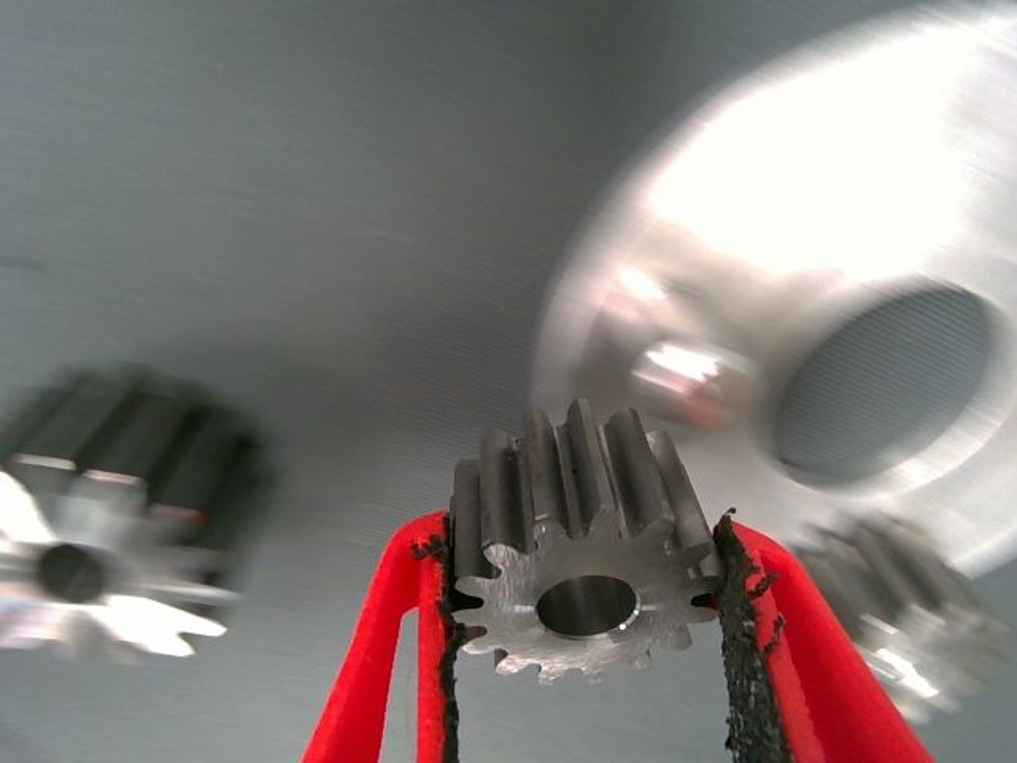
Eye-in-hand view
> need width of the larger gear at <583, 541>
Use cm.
approximately 3.5 cm
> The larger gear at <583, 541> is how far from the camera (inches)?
approximately 3.1 in
